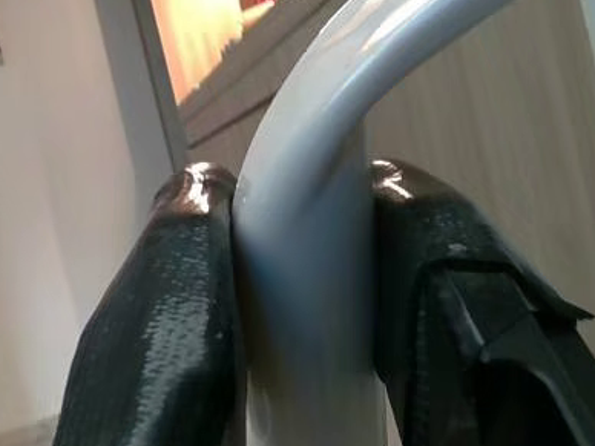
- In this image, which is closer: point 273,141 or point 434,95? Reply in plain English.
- Of point 273,141 and point 434,95, the shallower in depth is point 273,141.
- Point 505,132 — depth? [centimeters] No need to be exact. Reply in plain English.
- The camera depth at point 505,132 is 101cm.
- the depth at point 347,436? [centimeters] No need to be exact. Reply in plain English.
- The depth of point 347,436 is 9cm.
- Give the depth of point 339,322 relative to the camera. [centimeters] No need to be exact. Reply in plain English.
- Point 339,322 has a depth from the camera of 8cm.
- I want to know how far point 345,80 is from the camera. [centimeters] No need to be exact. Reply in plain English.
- Along the camera's viewing axis, point 345,80 is 7cm out.
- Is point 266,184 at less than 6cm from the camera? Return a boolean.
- False
